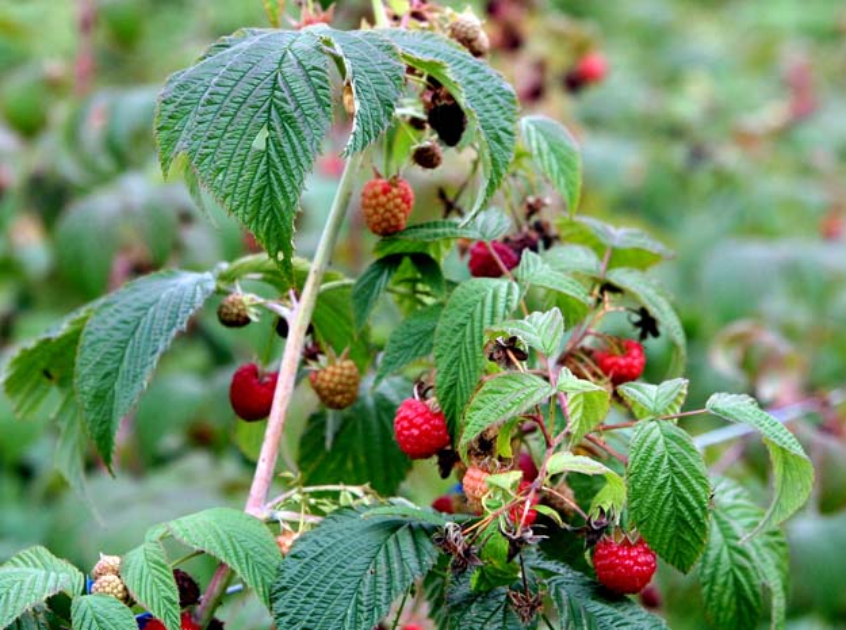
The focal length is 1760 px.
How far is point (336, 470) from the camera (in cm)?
69.0
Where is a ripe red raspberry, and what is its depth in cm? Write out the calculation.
Location: (624, 564)
Edge pixels: (593, 556), (654, 572)
Span in pixels = sqrt((654 - 593)^2 + (572 - 556)^2) = 63 px
Physical span ≈ 2.0 cm
Depth = focal length * physical span / span in pixels = 1760 * 2.0 / 63 = 55.9 cm
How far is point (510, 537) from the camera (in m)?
0.545
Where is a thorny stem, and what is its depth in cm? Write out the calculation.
Location: (286, 381)
Edge pixels: (205, 625), (355, 157)
Span in pixels = sqrt((355 - 205)^2 + (625 - 157)^2) = 491 px
Physical span ≈ 17.2 cm
Depth = focal length * physical span / span in pixels = 1760 * 17.2 / 491 = 61.7 cm
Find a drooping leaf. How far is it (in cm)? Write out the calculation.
Location: (261, 122)
Edge pixels: (251, 30), (288, 274)
Span in pixels = sqrt((288 - 251)^2 + (274 - 30)^2) = 247 px
Physical span ≈ 7.8 cm
Depth = focal length * physical span / span in pixels = 1760 * 7.8 / 247 = 55.6 cm
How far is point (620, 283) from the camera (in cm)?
63.6
